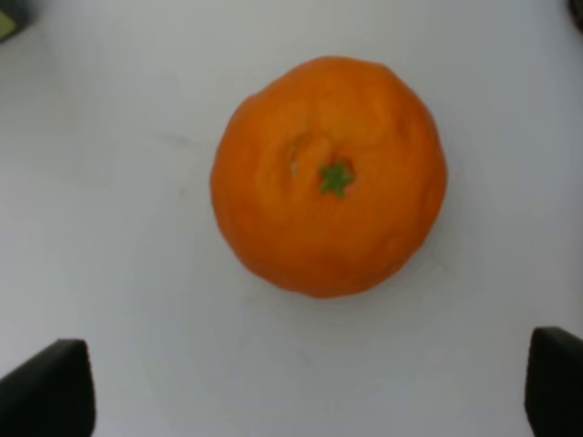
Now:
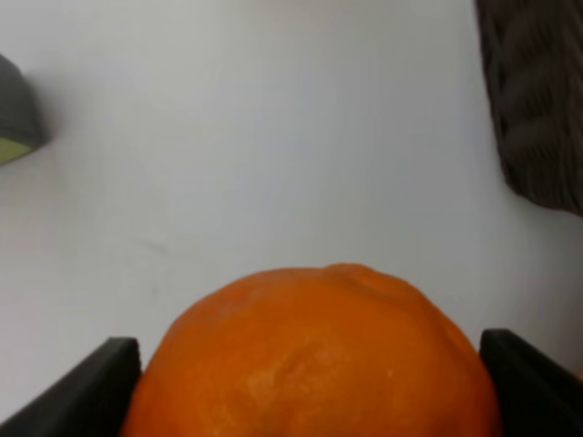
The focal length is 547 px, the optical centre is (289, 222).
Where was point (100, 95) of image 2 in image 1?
out of view
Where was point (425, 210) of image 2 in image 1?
[471, 75]
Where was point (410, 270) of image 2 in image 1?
[461, 146]
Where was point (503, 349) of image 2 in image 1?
on the gripper
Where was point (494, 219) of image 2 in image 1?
[547, 78]
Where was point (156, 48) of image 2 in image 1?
out of view
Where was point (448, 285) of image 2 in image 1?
[505, 157]
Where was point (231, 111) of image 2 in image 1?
out of view
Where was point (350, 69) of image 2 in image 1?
out of view
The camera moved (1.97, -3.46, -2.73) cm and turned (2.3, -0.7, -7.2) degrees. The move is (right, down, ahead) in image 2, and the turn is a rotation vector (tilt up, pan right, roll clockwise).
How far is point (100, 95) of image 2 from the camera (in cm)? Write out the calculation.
In image 1: out of view, so can't triangulate
Depth by eye: about 22.9 cm
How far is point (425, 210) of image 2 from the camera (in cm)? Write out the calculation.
In image 1: (471, 75)
Lens distortion: small
With the camera's turn undone = (471, 75) rotated by (-2.3, 0.7, 7.2) degrees = (492, 122)
Parallax in y = 122 - 210 = -88 px
Pixels from centre = 122 - 222 = -100 px
Depth = (focal length * move down - pixels from centre * move ahead) / parallax = (547 * (-3.46) - (-100) * (-2.73)) / (-88) = (-1892.62 - 273) / (-88) = -2165.62 / (-88) = 24.6 cm
